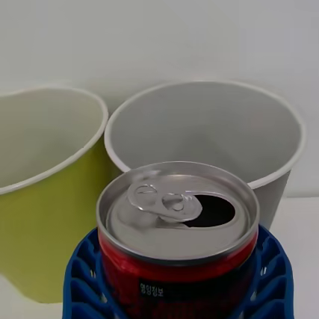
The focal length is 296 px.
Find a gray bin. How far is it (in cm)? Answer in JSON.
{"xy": [216, 124], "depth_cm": 41.6}
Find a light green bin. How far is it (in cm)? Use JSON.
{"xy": [44, 207], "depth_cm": 27.7}
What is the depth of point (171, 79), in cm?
40.2
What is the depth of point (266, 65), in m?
0.390
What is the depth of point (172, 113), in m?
0.403
